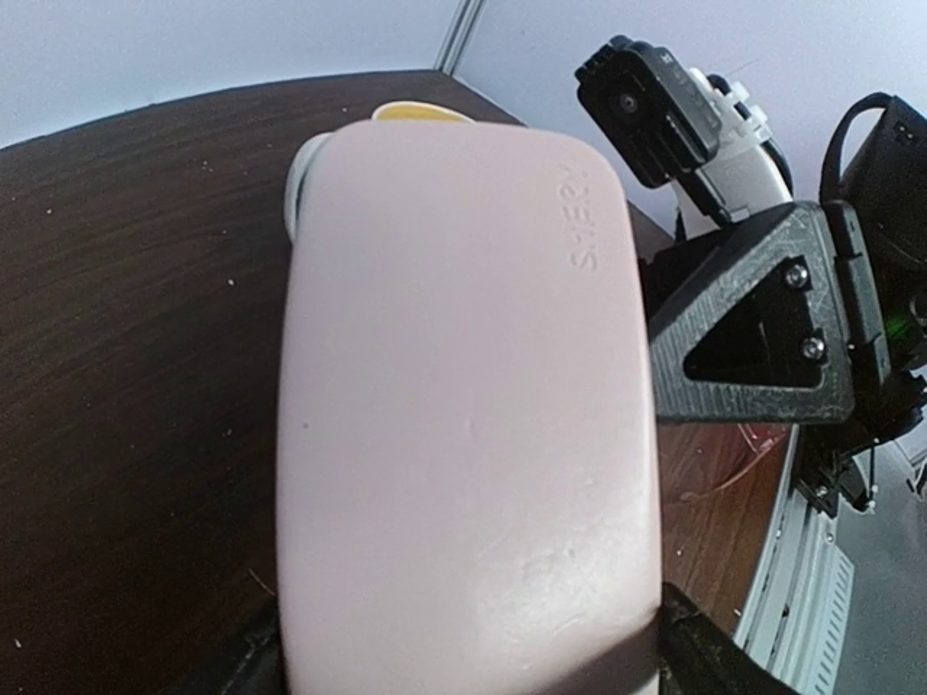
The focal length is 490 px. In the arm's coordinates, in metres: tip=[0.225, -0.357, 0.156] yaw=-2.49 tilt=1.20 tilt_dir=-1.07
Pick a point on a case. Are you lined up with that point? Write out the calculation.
Case: pixel (465, 377)
Where the gripper would land if lowered vertically: (480, 614)
Offset right in the image ≈ -0.019 m
Offset up in the image ≈ 0.028 m
Image right, in the arm's axes = (cos(yaw), sin(yaw)) = (cos(-2.49), sin(-2.49)) = (-0.795, -0.606)
Image up, in the arm's axes = (-sin(yaw), cos(yaw)) = (0.606, -0.795)
Move = offset right × image right + offset up × image up = -0.019 × (-0.795, -0.606) + 0.028 × (0.606, -0.795) = (0.032, -0.011) m
New position = tip + move = (0.225, -0.357) + (0.032, -0.011) = (0.257, -0.368) m
Length of the move = √(0.032² + (-0.011)²) = 0.034 m
Lined up (within 0.02 m)? 0.034 ≥ 0.02, so no
